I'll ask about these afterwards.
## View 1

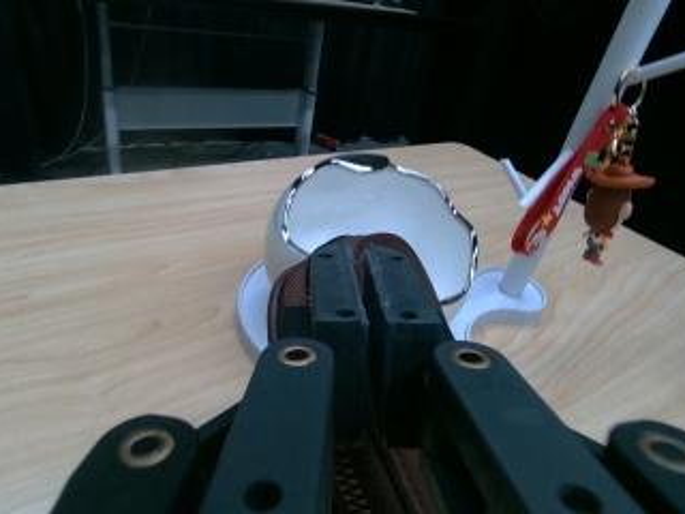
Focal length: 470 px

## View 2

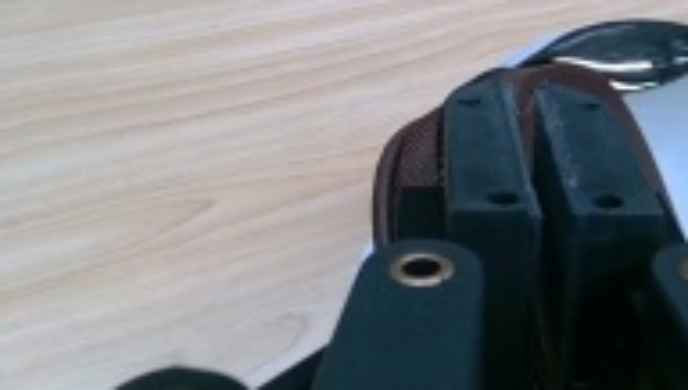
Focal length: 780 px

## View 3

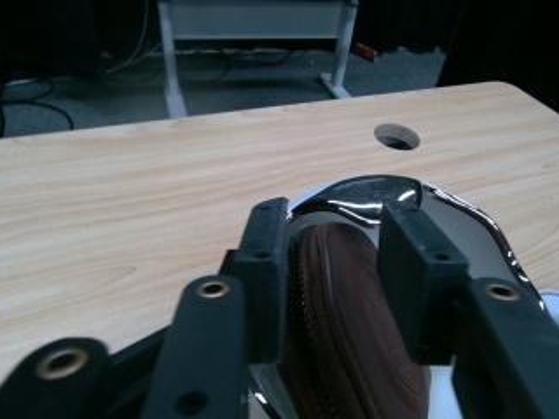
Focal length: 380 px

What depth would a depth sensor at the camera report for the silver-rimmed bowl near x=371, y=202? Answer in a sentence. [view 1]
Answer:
The distance between the lens and the silver-rimmed bowl near x=371, y=202 is 13.0 in.
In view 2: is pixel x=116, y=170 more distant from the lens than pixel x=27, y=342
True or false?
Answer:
true
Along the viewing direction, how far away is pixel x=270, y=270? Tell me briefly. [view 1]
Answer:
Pixel x=270, y=270 lies at roughly 10.9 in from the camera.
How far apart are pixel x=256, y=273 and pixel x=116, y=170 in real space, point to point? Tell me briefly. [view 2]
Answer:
The distance separating pixel x=256, y=273 and pixel x=116, y=170 is roughly 3.1 in.
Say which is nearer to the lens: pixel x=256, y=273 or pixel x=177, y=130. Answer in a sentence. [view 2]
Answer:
In the comparison between pixel x=256, y=273 and pixel x=177, y=130, the closer to the camera is pixel x=256, y=273.
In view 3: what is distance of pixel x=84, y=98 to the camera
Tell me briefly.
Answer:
Judging by eye, pixel x=84, y=98 is 64.6 in from the camera.
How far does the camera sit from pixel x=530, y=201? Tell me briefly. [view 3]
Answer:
Judging by eye, pixel x=530, y=201 is 13.4 in from the camera.
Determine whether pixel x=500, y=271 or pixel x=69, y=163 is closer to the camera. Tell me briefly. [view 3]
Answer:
Depth-wise, of pixel x=500, y=271 and pixel x=69, y=163, the nearer is pixel x=500, y=271.
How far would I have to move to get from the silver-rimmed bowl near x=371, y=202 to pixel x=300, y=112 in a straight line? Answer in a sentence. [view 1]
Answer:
The real-world distance between the silver-rimmed bowl near x=371, y=202 and pixel x=300, y=112 is approximately 64.5 in.
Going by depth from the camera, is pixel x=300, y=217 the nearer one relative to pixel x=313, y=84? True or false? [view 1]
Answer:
true
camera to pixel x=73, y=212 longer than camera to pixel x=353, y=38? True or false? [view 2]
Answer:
false
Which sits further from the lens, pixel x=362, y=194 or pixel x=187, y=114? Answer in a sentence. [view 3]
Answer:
Measured from the camera, the farther of pixel x=187, y=114 and pixel x=362, y=194 is pixel x=187, y=114.
